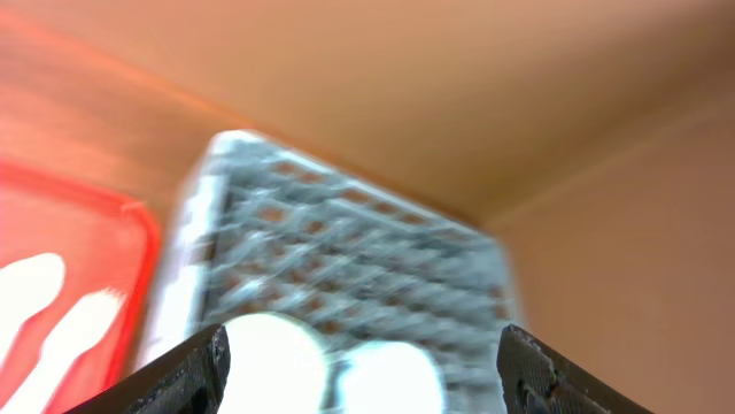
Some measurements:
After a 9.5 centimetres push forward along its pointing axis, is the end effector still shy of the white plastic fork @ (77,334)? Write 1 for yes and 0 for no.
1
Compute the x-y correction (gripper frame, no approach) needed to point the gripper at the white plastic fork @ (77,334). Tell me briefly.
It's 24.5 centimetres to the left and 15.8 centimetres down.
